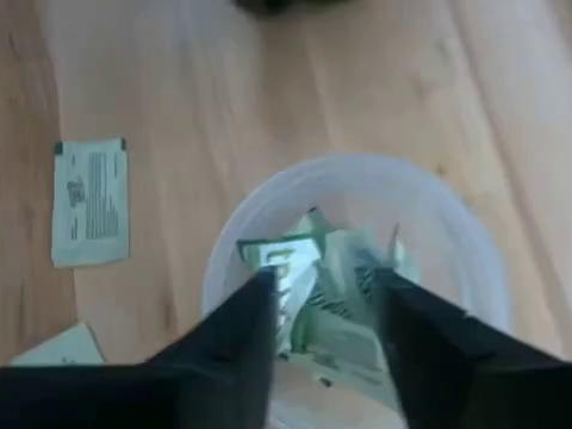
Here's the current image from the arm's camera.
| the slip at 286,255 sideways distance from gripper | left 1.2 cm |
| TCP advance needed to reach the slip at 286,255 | 2.6 cm |
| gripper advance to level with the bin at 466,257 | 7.8 cm |
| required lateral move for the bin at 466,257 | right |
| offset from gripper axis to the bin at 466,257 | right 7.7 cm, down 3.2 cm |
